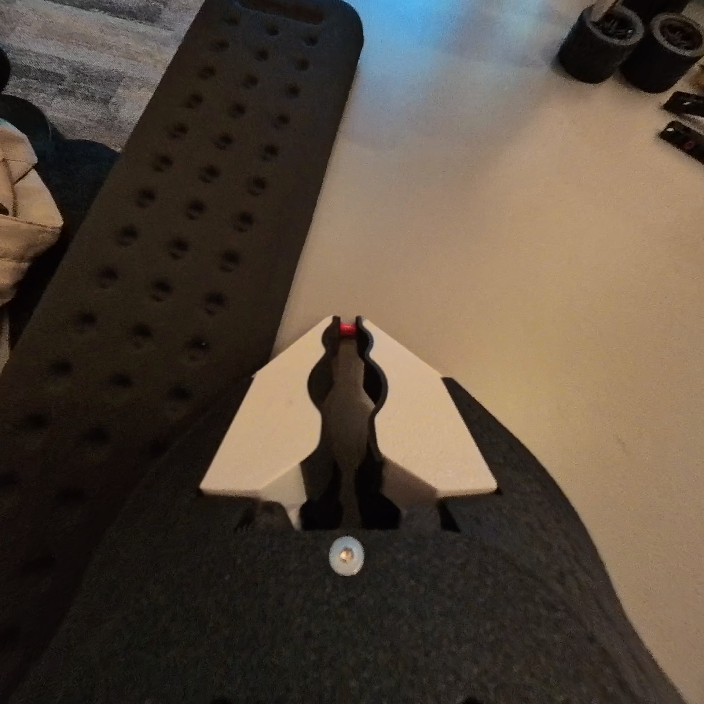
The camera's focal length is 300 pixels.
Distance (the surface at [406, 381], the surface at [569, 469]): 113 mm
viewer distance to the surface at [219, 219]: 140 mm
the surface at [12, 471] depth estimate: 108 mm
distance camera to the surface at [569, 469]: 145 mm
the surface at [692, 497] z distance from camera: 146 mm
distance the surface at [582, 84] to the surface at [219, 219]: 275 mm
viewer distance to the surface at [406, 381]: 94 mm
